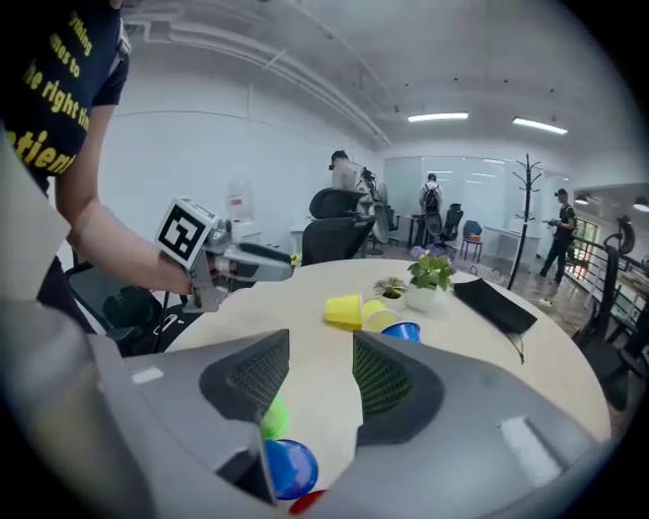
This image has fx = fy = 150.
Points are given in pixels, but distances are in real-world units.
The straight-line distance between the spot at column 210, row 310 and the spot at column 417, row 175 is 185.2 in.
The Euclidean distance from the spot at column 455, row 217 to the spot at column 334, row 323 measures 153.6 in.
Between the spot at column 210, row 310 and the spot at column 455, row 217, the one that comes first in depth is the spot at column 210, row 310.
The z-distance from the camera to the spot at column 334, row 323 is 12.5 in.
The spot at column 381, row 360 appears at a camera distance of 2.9 in.
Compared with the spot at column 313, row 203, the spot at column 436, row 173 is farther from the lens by 94.3 in.
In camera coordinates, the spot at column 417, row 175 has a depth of 133.6 in.
